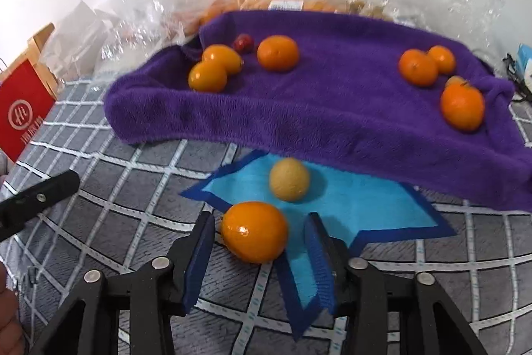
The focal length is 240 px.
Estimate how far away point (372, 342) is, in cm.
4.1
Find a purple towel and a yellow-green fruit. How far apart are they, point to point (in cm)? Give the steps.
Purple towel: at (402, 140), depth ≈ 11.2 cm
Yellow-green fruit: at (289, 176), depth ≈ 12.5 cm
Offset in the image plane ≈ 6.5 cm
Depth offset = 12.5 - 11.2 = 1.3 cm
Straight-line distance = sqrt(offset in the image plane^2 + depth offset^2) = sqrt(6.5^2 + 1.3^2) = 6.6 cm
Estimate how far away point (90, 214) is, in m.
0.143
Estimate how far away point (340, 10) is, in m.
0.283
